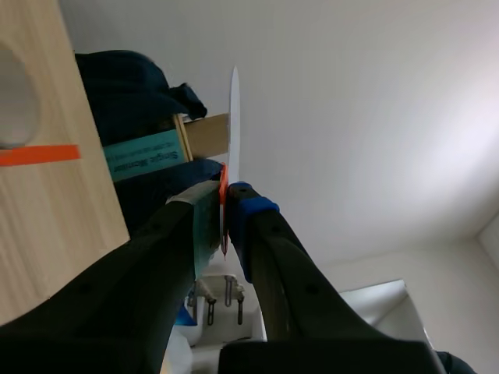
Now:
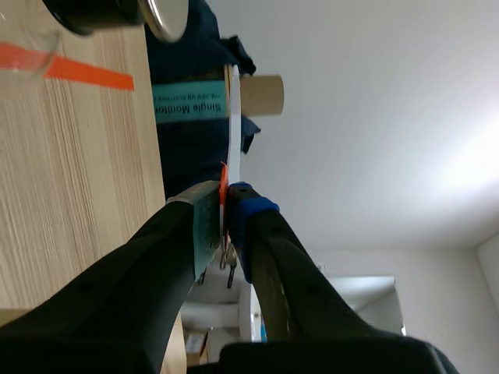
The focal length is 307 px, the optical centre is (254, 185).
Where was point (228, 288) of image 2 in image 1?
[239, 325]
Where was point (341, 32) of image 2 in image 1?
[291, 58]
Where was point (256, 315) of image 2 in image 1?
hidden
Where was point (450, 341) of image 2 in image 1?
[475, 337]
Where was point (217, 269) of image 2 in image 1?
[223, 307]
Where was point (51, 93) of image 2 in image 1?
out of view
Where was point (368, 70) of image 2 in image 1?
[325, 88]
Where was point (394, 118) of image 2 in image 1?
[362, 127]
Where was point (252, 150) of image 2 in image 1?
hidden
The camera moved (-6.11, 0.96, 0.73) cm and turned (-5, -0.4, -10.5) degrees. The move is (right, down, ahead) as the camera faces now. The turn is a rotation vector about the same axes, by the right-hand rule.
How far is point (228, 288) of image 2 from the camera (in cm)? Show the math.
Same point in image 1: (239, 325)
Lens distortion: small
With the camera's turn undone = (239, 325) rotated by (5, 0.4, 10.5) degrees = (220, 289)
Disparity in x = 220 − 228 = -8 px, too small to triangulate
Depth ≈ 237.6 cm
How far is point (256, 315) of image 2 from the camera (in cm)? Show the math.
Same point in image 1: hidden, so can't triangulate
Depth ≈ 209.7 cm
